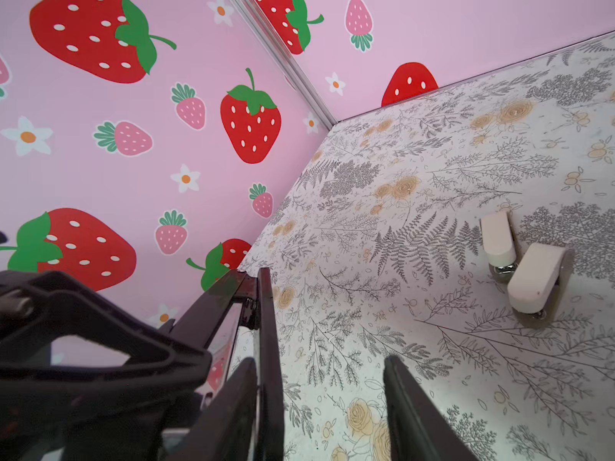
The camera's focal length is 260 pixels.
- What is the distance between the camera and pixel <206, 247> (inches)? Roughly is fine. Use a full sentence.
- Pixel <206, 247> has a depth from the camera of 27in.
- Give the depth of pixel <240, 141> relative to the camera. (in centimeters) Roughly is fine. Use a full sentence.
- Pixel <240, 141> appears at a camera distance of 69cm.
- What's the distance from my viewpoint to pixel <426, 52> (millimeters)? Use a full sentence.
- Measured from the camera, pixel <426, 52> is 499mm away.
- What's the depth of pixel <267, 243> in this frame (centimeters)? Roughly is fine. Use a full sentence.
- The z-distance from the camera to pixel <267, 243> is 62cm.
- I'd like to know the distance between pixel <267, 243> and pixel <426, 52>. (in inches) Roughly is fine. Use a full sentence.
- As the crow flies, pixel <267, 243> to pixel <426, 52> is 20in.
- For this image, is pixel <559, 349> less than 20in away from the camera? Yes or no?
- Yes.
